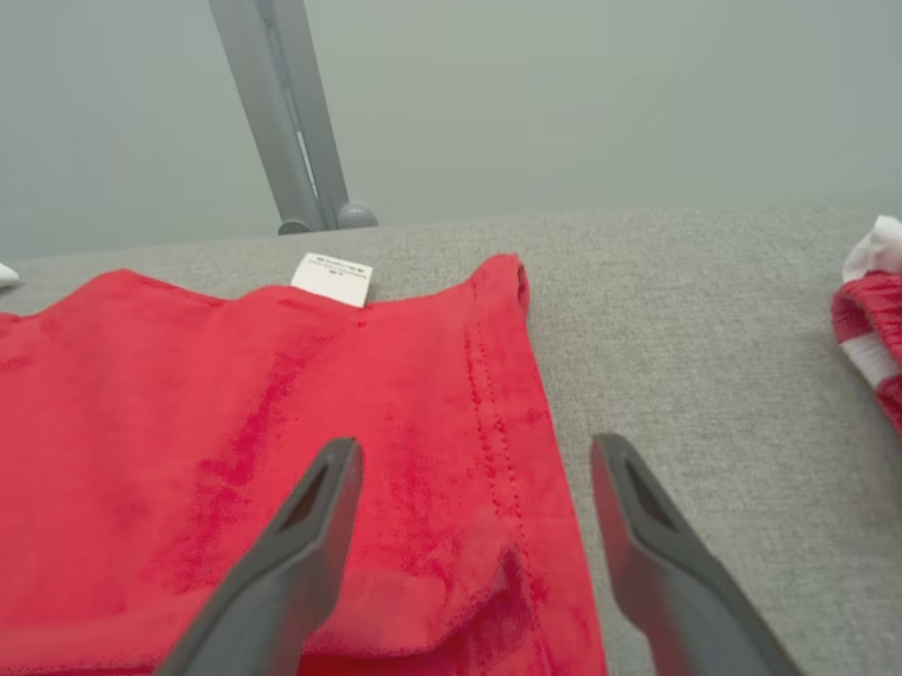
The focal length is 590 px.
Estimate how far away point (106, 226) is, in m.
0.60
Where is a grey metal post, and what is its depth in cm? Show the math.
Position in the image: (282, 98)
Edges: (246, 115), (322, 92)
Apparent size = √((322 − 246)² + (115 − 92)²) = 79 px
Physical size ≈ 7.3 cm
Distance from the camera = focal length × physical size / apparent size = 590 × 7.3 / 79 = 54.5 cm
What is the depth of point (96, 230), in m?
0.61
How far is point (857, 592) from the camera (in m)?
0.12
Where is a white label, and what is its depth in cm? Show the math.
Position in the image: (333, 276)
Edges: (297, 266), (368, 288)
Apparent size = √((368 − 297)² + (288 − 266)²) = 74 px
Physical size ≈ 2.8 cm
Distance from the camera = focal length × physical size / apparent size = 590 × 2.8 / 74 = 22.3 cm
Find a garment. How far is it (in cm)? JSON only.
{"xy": [108, 432], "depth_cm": 16.4}
